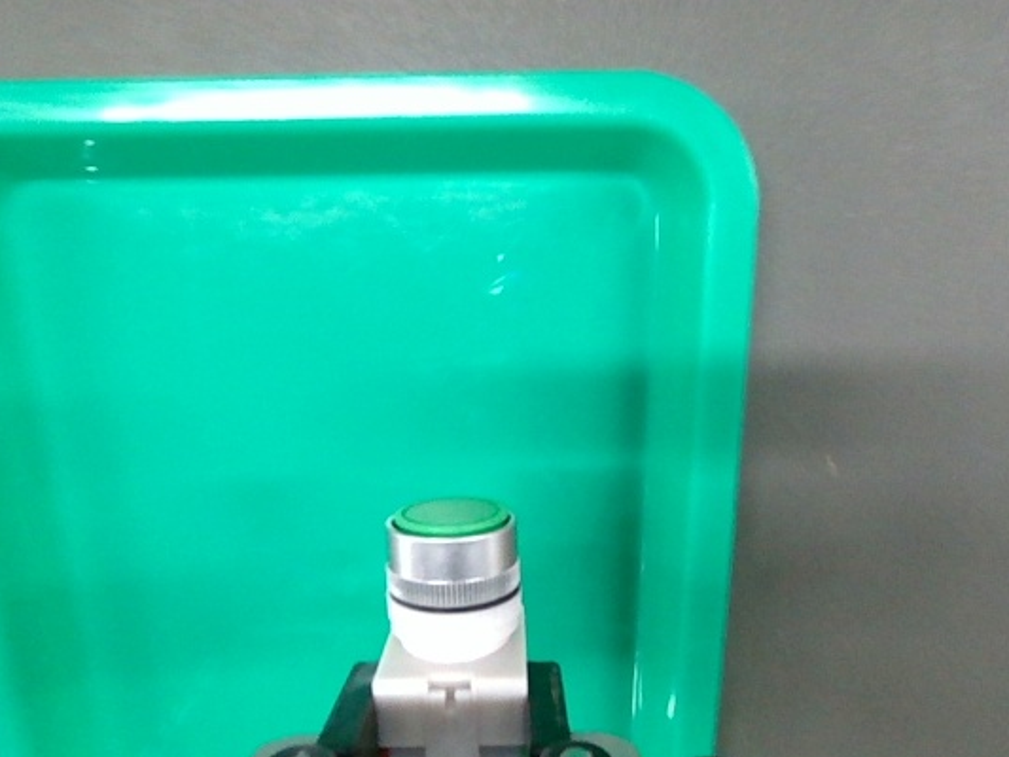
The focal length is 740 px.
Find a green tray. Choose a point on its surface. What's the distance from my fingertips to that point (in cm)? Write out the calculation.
Where the fingertips would meet: at (457, 737), depth ≈ 16.4 cm
Green tray: at (214, 320), depth ≈ 24.9 cm
Ahead = object depth - fingertip depth = 24.9 - 16.4 = 8.5 cm
Right of the fingertips ≈ -8.8 cm
Down from the fingertips ≈ -11.0 cm
Total distance = sqrt(ahead^2 + right^2 + down^2) = sqrt(8.5^2 + (-8.8)^2 + (-11.0)^2) = 16.5 cm
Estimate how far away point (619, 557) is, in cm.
26.8
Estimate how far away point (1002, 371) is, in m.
0.246
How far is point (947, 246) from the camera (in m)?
0.235
